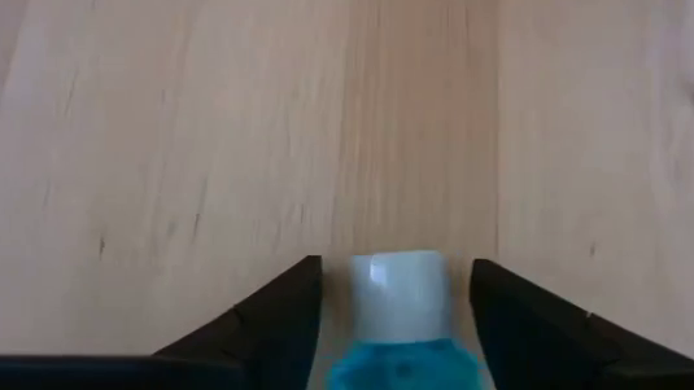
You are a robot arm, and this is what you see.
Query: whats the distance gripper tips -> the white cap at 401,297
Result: Around 0.009 m to the white cap at 401,297.
